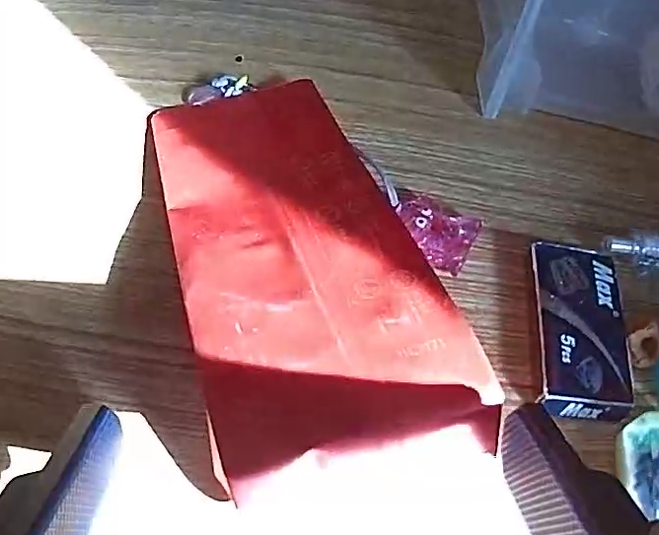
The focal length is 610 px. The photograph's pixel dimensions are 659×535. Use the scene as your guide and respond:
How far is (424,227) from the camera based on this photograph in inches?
6.70

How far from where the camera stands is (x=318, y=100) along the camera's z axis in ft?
0.557

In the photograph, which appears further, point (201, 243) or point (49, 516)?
point (201, 243)

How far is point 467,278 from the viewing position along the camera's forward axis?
0.163 metres

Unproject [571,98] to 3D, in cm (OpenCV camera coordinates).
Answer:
(8.7, -6.0, 19.8)

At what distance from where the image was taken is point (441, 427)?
10.6 centimetres

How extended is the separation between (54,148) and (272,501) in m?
0.129

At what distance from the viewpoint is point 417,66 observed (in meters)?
0.216

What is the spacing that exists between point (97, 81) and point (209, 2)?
63 millimetres

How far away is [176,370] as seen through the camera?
13.7cm

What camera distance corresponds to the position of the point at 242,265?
13.1cm

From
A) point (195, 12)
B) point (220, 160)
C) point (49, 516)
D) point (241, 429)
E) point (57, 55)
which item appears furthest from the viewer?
point (195, 12)

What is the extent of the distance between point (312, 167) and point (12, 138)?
101 millimetres

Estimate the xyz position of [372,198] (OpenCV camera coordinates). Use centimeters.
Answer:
(1.0, -1.6, 14.4)

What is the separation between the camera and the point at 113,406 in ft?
0.424

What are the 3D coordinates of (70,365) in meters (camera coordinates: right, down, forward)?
(-0.061, 0.023, 0.133)

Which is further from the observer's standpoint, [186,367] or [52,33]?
[52,33]

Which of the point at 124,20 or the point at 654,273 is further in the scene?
the point at 124,20

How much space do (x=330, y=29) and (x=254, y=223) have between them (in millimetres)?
120

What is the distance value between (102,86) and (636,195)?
0.189m

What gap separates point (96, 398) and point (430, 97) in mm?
148

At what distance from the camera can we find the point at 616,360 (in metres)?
0.144

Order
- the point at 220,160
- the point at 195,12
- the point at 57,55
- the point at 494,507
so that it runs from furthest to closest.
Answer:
1. the point at 195,12
2. the point at 57,55
3. the point at 220,160
4. the point at 494,507
